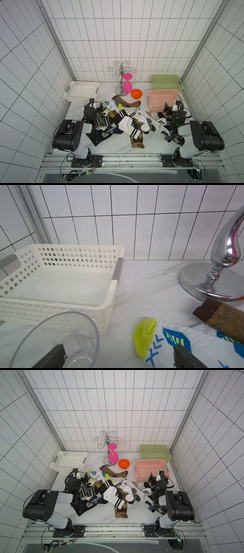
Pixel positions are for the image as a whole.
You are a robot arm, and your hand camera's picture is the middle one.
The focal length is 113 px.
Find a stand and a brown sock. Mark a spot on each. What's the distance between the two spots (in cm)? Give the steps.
Stand: pixel (225, 253), depth ≈ 23.6 cm
Brown sock: pixel (235, 325), depth ≈ 17.6 cm
Difference across the image ≈ 12.7 cm
Depth difference = 23.6 - 17.6 = 6.0 cm
Total distance = sqrt(difference across the image^2 + depth difference^2) = sqrt(12.7^2 + 6.0^2) = 14.0 cm
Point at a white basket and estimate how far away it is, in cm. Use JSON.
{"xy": [36, 312], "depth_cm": 18.6}
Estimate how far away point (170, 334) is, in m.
0.177
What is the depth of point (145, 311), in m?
0.242
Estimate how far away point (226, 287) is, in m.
0.255
